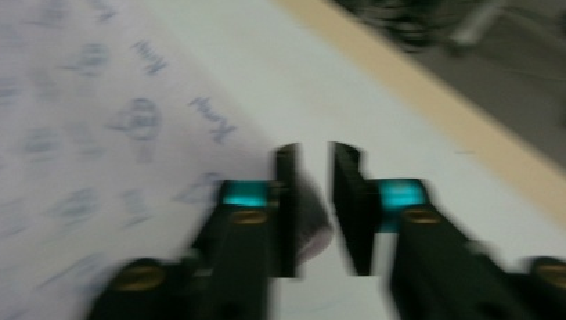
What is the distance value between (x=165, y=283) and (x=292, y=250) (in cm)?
3.8

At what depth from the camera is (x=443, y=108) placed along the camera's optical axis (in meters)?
0.29

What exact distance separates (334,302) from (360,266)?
0.12 metres

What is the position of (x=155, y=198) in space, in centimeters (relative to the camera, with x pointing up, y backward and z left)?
(-2.7, -21.2, 9.0)

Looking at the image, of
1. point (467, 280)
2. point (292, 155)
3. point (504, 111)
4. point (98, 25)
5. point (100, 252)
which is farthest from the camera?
point (504, 111)

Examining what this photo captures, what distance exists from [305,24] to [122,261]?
0.28m

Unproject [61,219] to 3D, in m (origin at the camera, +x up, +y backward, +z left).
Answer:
(-0.040, -0.199, 0.147)

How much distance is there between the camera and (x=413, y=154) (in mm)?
253

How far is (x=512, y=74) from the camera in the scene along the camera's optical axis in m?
1.30

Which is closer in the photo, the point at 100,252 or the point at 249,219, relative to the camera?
the point at 249,219

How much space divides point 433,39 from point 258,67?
1376mm

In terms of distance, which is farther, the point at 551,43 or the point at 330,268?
the point at 551,43

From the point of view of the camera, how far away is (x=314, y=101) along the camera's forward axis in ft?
0.89

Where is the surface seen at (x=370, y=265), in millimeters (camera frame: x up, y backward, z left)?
(-30, -85, -24)

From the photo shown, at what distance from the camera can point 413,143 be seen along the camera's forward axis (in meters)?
0.26

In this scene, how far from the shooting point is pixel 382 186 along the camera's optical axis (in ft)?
0.26

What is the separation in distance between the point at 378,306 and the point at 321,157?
0.369ft

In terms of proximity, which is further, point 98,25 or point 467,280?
point 98,25

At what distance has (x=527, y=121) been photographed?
1169mm

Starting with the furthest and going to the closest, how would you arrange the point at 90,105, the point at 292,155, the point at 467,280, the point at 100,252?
the point at 90,105
the point at 100,252
the point at 292,155
the point at 467,280

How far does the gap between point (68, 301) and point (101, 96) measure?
0.516 feet

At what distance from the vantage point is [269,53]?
294mm

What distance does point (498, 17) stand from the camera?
1.50m
